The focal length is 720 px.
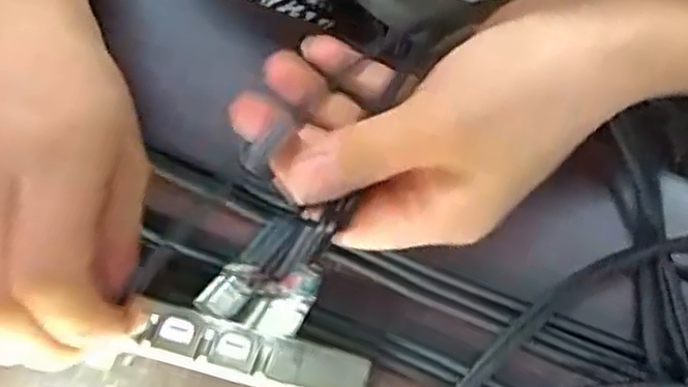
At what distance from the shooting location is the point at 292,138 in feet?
0.783

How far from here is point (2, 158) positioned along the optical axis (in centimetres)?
21.6

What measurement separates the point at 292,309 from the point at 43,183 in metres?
0.081

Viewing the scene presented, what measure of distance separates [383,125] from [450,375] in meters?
0.103

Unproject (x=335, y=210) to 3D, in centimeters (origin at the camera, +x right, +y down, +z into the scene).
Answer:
(-0.2, 0.5, 23.8)

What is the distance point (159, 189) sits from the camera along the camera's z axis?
10.52 inches

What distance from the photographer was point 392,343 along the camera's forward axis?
0.286 meters

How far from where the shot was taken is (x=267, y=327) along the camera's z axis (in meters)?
0.222

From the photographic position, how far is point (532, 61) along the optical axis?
211 millimetres

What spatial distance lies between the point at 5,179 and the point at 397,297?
149 mm

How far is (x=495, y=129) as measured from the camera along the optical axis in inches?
8.39

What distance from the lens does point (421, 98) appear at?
0.738ft

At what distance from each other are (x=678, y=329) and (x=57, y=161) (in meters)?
0.221

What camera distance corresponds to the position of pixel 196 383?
28.8 centimetres

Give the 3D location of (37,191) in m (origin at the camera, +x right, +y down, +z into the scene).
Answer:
(-0.087, -0.001, 0.216)

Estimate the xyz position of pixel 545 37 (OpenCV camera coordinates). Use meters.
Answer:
(0.062, -0.047, 0.212)
